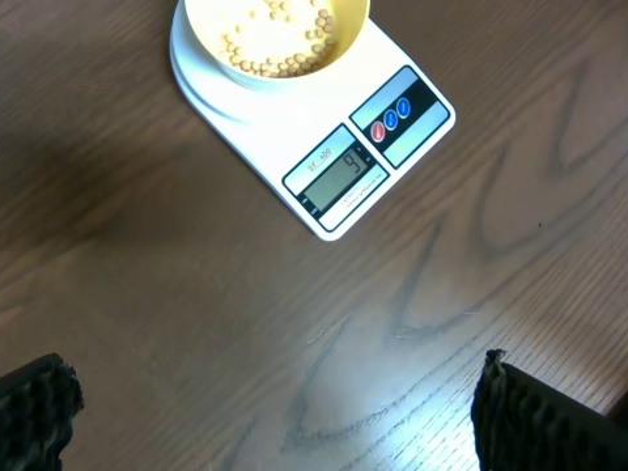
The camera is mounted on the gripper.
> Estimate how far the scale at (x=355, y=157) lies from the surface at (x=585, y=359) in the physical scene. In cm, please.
24.5 cm.
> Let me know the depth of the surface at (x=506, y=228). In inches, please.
14.3 in.
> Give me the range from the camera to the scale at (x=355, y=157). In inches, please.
13.1 in.
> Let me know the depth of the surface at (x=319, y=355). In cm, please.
32.7 cm.
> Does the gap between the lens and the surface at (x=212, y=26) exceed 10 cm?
Yes.
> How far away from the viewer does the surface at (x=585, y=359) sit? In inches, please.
14.0 in.
